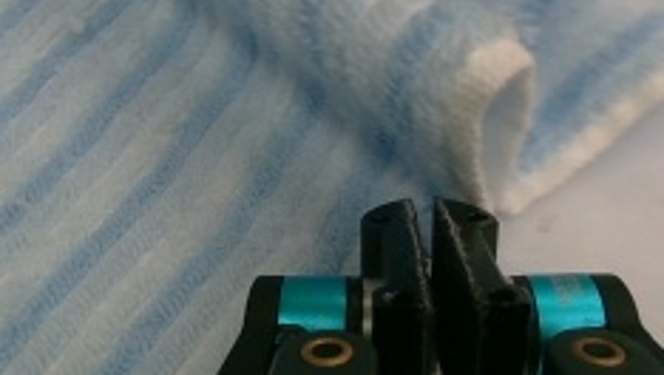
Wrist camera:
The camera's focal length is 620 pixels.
which nearer the spot at (7,319) vs the spot at (268,348)	The spot at (268,348)
spatial distance the spot at (7,319) to the spot at (117,342)	2cm
range to the spot at (262,112)	13cm
